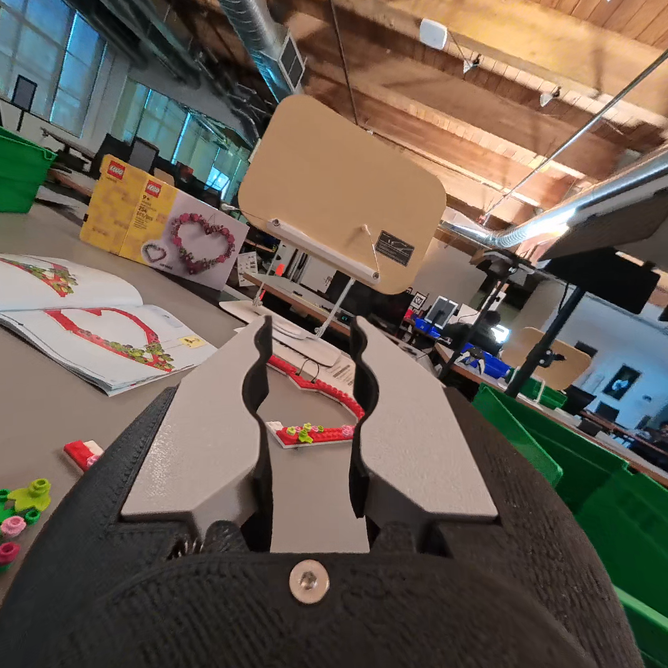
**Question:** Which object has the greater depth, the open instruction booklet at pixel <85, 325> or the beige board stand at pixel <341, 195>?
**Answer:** Probably the beige board stand.

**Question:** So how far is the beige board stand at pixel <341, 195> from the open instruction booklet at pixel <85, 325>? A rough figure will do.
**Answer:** ~45 centimetres

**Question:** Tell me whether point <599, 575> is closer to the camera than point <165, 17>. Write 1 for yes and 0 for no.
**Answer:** 1

